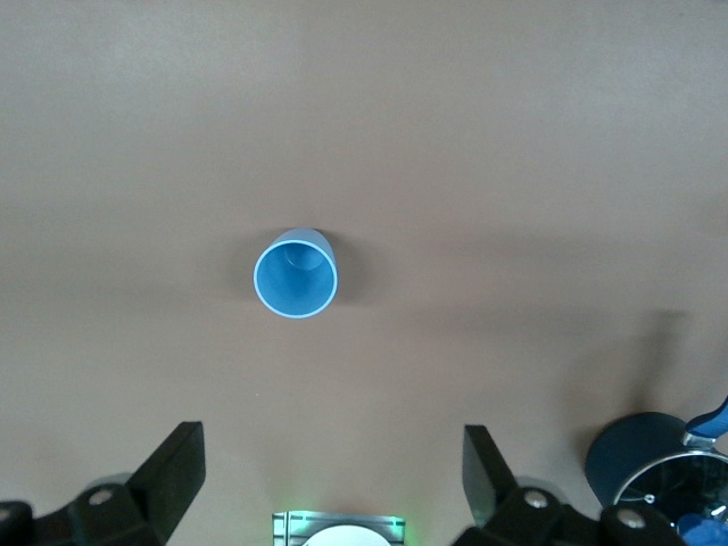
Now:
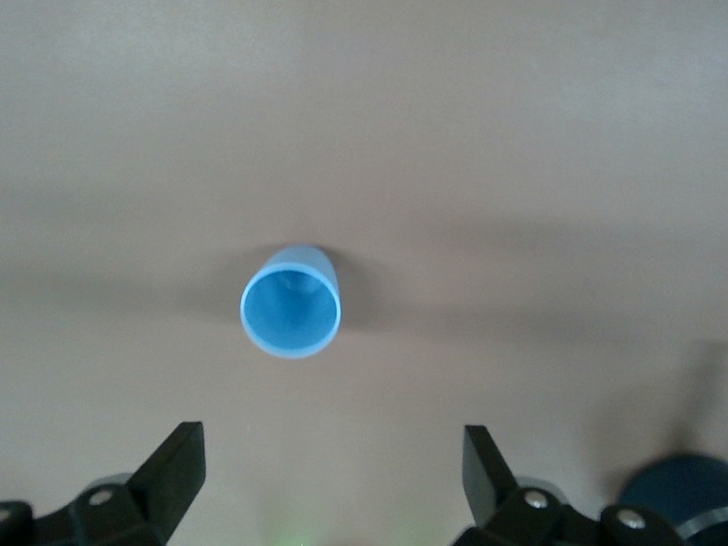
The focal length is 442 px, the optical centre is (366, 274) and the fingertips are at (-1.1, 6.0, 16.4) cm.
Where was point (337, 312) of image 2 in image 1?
[334, 280]
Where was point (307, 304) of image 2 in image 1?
[308, 278]
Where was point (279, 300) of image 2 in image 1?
[285, 273]
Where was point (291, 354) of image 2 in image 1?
[296, 316]
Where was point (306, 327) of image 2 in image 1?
[308, 296]
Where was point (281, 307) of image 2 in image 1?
[286, 279]
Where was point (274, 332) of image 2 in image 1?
[281, 298]
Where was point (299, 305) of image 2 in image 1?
[302, 279]
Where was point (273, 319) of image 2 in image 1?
[280, 288]
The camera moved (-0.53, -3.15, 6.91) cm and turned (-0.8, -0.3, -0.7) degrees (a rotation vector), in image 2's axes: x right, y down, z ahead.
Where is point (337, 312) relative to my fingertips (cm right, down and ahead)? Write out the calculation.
Match in image 1: (334, 280)
Lens distortion: small
With the camera's turn undone = (334, 280) rotated by (0.8, 0.3, 0.7) degrees = (336, 273)
Disparity in y = 273 - 312 = -39 px
Pixels from centre = 273 - 274 = -1 px
Depth = (focal length × move down - pixels from centre × move ahead) / disparity = (442 × (-3.15) - (-1) × 6.91) / (-39) = (-1392.3 - (-6.91)) / (-39) = -1385.39 / (-39) = 35.5 cm
Right of the camera = (x - centre x) × depth / focal length = (337 - 366) × 35.5 / 442 = -2.3 cm
Down from the camera = (y - centre y) × depth / focal length = (312 - 274) × 35.5 / 442 = 3.1 cm
Offset = (right, down, depth) - fingertips = (-2.3, 3.1, 35.5) - (-1.1, 6.0, 16.4) = (-1.2, -2.9, 19.1) cm
Between the fingers? no
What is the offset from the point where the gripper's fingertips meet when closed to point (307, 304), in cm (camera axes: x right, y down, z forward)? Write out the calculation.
Match in image 1: (308, 278)
Lens distortion: small
With the camera's turn undone = (308, 278) rotated by (0.8, 0.3, 0.7) degrees = (310, 271)
Disparity in y = 271 - 304 = -33 px
Pixels from centre = 271 - 274 = -3 px
Depth = (focal length × move down - pixels from centre × move ahead) / disparity = (442 × (-3.15) - (-3) × 6.91) / (-33) = (-1392.3 - (-20.73)) / (-33) = -1371.57 / (-33) = 41.6 cm
Right of the camera = (x - centre x) × depth / focal length = (307 - 366) × 41.6 / 442 = -5.6 cm
Down from the camera = (y - centre y) × depth / focal length = (304 - 274) × 41.6 / 442 = 2.8 cm
Offset = (right, down, depth) - fingertips = (-5.6, 2.8, 41.6) - (-1.1, 6.0, 16.4) = (-4.5, -3.2, 25.2) cm
Between the fingers? no
